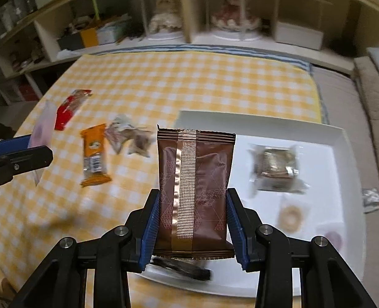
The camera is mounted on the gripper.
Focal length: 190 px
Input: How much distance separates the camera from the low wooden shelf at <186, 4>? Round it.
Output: Approximately 40 centimeters.
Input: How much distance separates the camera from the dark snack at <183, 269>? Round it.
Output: Approximately 21 centimeters.
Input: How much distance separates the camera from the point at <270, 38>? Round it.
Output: Approximately 50 centimeters.
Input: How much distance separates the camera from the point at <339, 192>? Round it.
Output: Approximately 24 centimeters.
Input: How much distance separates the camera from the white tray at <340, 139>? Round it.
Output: Approximately 26 centimeters.
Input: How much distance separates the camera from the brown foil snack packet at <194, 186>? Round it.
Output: Approximately 11 centimeters.
